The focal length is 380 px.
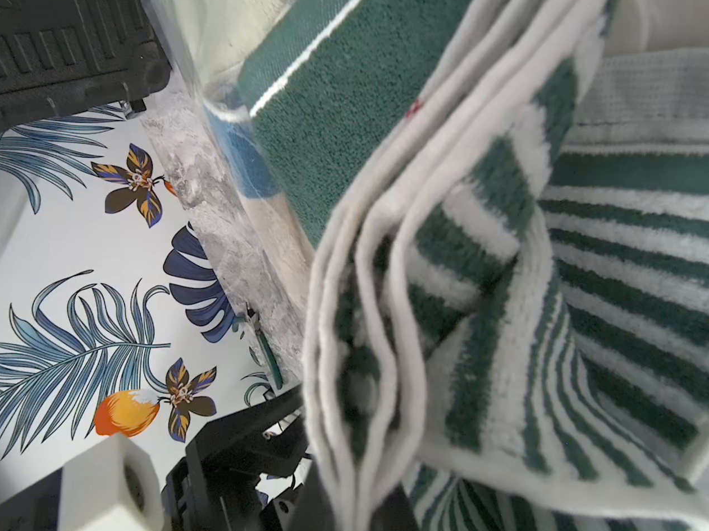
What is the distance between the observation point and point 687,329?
10.8cm

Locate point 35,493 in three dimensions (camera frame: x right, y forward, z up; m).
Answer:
(-0.116, 0.143, -0.077)

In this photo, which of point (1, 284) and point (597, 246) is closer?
point (597, 246)

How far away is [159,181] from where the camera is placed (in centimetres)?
67.4

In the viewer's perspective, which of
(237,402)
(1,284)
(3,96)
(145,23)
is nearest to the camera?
(3,96)

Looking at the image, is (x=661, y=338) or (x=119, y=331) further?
(x=119, y=331)

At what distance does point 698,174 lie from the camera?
9.8 cm

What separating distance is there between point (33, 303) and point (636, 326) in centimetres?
73.3

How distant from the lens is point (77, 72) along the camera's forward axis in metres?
0.359

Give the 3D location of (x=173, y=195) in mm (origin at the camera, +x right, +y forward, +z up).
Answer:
(-326, 683, 119)

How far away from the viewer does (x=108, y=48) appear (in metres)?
0.375

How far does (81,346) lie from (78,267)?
11.5cm

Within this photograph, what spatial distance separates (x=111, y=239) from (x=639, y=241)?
0.716 meters

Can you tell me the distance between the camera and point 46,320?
22.97 inches

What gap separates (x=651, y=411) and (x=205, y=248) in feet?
2.045

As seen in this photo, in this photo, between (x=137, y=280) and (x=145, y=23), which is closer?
(x=145, y=23)

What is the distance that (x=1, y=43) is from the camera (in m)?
0.314

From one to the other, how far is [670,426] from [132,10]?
50.9 centimetres

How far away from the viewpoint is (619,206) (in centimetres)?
11.1

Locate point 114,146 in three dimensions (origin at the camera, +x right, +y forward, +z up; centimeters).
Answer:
(-40.8, 64.1, 19.1)

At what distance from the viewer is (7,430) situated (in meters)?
0.556

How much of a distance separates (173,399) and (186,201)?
0.323 m

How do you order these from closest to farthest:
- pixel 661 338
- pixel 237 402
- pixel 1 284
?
pixel 661 338 < pixel 1 284 < pixel 237 402
